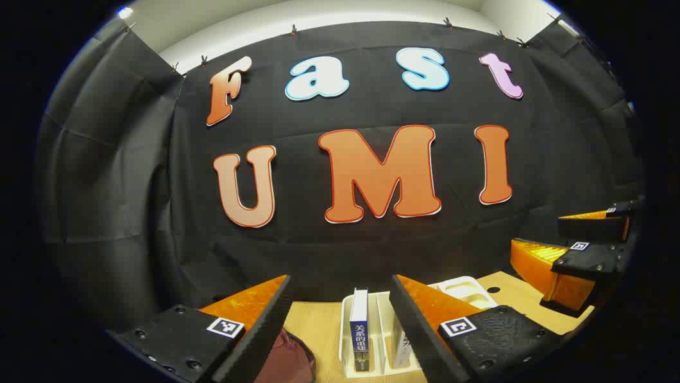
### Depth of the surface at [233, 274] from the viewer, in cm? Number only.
77.0

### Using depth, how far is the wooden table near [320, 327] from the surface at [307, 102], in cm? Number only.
89.2

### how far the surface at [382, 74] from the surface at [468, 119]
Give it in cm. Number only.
36.6

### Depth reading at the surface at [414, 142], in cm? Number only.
61.3

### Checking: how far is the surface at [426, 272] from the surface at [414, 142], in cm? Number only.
53.3

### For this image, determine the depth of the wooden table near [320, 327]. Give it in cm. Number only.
55.9

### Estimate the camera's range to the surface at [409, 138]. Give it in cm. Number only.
61.4

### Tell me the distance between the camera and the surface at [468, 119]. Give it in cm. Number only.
59.2

